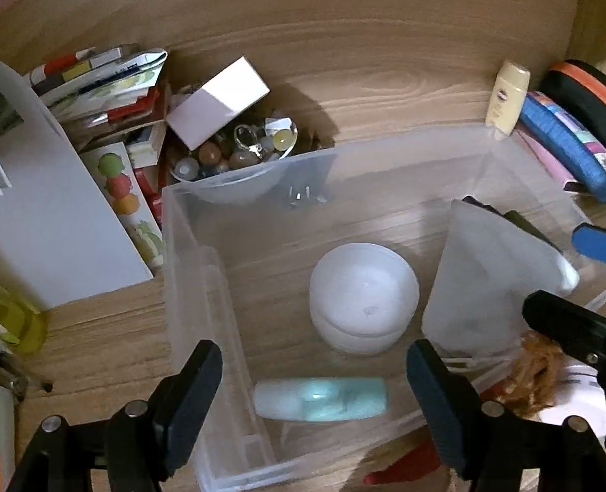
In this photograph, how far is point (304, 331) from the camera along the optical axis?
197 millimetres

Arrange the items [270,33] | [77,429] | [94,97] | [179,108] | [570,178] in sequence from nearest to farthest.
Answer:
[77,429] < [94,97] < [179,108] < [270,33] < [570,178]

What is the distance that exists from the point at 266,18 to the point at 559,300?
280 millimetres

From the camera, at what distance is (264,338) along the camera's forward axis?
0.196 metres

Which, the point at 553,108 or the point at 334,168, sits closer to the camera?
the point at 334,168

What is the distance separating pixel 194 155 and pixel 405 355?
0.201m

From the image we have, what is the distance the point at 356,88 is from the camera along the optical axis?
0.955ft

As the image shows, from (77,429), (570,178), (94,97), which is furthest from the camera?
(570,178)

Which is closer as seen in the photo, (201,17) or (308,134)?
(201,17)

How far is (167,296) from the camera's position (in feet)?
0.424

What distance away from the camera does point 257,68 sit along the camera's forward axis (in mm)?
253

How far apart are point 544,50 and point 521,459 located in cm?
47.0

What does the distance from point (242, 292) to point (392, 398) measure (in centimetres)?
12.2

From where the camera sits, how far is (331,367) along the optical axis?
7.13 inches

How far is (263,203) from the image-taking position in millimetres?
205

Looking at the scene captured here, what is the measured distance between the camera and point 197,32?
0.211 m

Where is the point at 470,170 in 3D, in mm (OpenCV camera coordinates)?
(145, -68, 246)

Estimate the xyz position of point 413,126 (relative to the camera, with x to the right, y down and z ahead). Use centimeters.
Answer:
(12.8, -14.2, 34.1)

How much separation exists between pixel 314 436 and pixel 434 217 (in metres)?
0.193

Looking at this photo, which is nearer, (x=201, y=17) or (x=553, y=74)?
(x=201, y=17)

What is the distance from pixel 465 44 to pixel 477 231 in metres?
0.276

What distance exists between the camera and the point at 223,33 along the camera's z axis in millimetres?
219

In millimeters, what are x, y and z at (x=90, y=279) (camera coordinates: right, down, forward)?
(-168, 24, 210)
